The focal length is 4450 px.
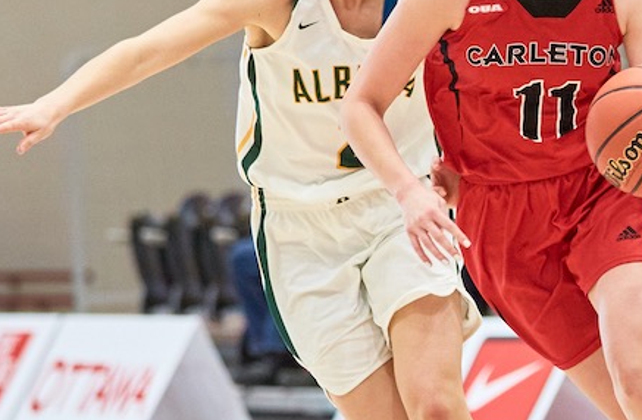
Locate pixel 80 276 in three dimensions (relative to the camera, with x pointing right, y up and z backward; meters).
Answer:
(-1.49, -0.41, -27.48)

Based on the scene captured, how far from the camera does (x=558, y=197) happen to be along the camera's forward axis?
933 cm

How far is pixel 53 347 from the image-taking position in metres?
23.3

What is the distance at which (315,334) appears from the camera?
9.94 metres

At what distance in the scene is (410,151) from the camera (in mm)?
10233

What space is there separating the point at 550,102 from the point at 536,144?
0.11 metres

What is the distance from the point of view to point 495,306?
9823 mm

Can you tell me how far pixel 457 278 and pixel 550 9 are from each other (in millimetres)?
850

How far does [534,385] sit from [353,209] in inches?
315

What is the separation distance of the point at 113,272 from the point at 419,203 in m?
27.2

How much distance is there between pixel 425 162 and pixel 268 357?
44.7ft

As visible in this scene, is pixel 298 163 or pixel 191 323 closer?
pixel 298 163

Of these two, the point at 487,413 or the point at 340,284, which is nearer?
the point at 340,284

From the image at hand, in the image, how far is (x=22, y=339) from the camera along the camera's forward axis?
2369cm

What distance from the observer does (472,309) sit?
1001 centimetres

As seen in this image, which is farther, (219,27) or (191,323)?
(191,323)

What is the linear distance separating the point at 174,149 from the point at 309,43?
26696 millimetres

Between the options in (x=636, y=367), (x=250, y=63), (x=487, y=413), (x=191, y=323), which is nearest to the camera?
(x=636, y=367)

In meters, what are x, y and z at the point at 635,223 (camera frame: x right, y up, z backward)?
(0.65, -0.03, -9.13)

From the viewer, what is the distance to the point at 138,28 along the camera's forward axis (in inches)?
1490

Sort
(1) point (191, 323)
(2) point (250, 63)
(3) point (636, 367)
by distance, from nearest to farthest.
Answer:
(3) point (636, 367)
(2) point (250, 63)
(1) point (191, 323)

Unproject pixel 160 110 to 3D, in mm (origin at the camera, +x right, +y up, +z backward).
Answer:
(-1316, 815, -36620)

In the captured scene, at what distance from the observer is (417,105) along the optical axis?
1023cm
